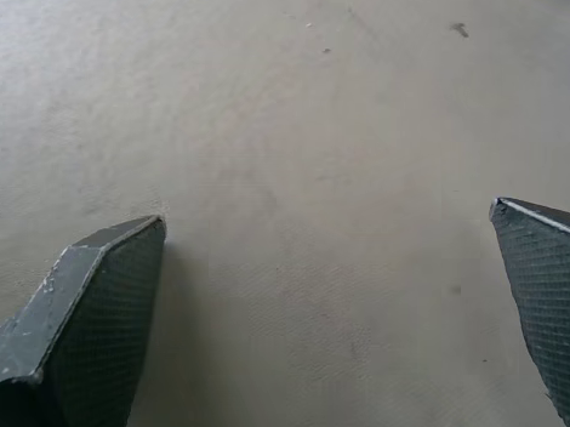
**how far away is the spot at pixel (x=135, y=416) from the spot at pixel (x=319, y=46)
Answer in cm.**
11.8 cm

**Camera distance of the spot at pixel (x=319, y=46)? Answer in cm.**
15.2 cm

**Range to the spot at pixel (x=410, y=274)? Answer in cm.**
10.7 cm

**The spot at pixel (x=426, y=10) is how far from the camera? Answer in cm.**
17.5 cm

**What's the difference between how far the spot at pixel (x=280, y=157) is and how far the spot at pixel (x=262, y=416) is from the camera? Answer in cm.**
3.5 cm

**Tell me how far it is between the spot at pixel (x=321, y=351) and the spot at pixel (x=280, y=157). Answer in cm.**
5.1 cm

